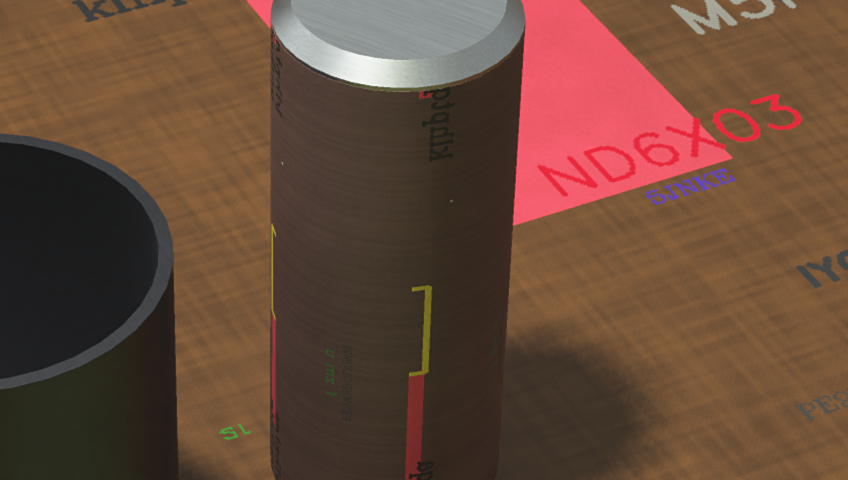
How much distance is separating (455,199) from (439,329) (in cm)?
3.5

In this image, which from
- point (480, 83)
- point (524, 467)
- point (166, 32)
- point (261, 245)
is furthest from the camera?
point (166, 32)

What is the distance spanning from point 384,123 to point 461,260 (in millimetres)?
43

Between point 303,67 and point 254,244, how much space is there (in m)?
0.165

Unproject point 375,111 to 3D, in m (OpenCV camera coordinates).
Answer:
(-0.010, -0.026, 0.640)

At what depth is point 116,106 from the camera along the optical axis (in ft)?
2.779

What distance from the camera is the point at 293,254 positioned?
2.219ft

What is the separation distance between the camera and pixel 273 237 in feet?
2.250

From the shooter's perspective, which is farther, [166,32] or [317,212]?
[166,32]

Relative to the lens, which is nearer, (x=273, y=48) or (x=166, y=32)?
(x=273, y=48)

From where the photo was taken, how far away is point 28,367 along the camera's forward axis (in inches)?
27.92

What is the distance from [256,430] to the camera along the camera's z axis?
2.454 feet

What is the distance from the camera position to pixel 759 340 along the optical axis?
77.9 centimetres

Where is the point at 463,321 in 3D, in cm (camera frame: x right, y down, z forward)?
(0.9, 1.8, 68.2)

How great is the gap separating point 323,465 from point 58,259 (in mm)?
76

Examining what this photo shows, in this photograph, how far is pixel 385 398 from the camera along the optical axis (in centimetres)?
68.8

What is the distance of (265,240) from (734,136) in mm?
133

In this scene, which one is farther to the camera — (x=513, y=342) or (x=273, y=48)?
(x=513, y=342)

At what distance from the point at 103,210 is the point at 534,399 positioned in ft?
0.452

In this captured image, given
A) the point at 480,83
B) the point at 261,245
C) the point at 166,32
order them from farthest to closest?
1. the point at 166,32
2. the point at 261,245
3. the point at 480,83

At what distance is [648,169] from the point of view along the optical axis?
833 mm

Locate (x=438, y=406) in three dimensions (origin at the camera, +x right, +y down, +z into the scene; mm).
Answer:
(3, 37, 693)

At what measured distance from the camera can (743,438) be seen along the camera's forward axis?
751 mm
